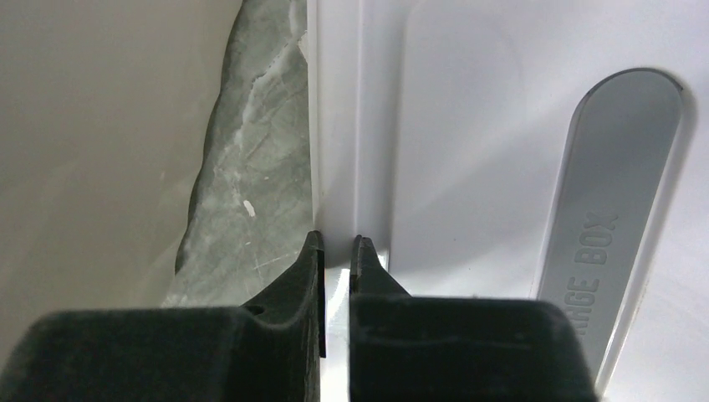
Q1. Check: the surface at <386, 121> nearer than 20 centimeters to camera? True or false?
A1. True

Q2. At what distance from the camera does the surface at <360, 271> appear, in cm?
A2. 10.2 centimeters

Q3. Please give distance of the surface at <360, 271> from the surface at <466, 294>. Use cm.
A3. 7.6 centimeters

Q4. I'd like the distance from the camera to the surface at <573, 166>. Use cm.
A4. 13.5 centimeters

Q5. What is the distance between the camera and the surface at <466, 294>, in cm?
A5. 15.9 centimeters

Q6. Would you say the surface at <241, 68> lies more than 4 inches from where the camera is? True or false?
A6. True

